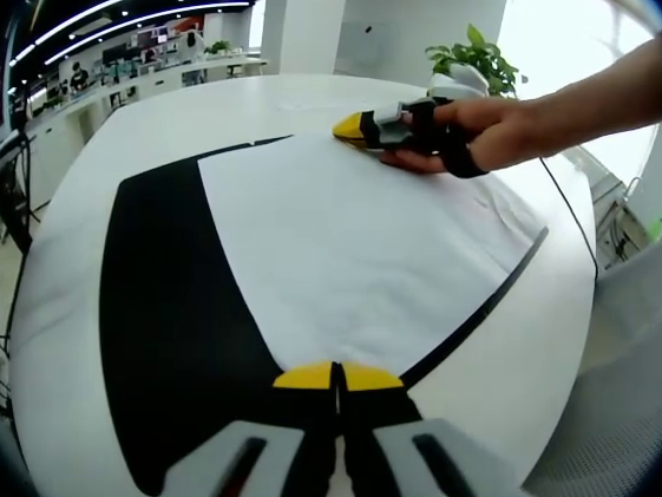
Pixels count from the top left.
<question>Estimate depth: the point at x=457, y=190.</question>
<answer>0.257 m.</answer>
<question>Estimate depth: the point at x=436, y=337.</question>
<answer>0.136 m.</answer>
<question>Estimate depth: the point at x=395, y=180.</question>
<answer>0.252 m.</answer>
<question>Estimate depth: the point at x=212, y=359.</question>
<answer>0.114 m.</answer>
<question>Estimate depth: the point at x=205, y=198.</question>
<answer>0.206 m.</answer>
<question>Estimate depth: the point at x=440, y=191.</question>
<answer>0.248 m.</answer>
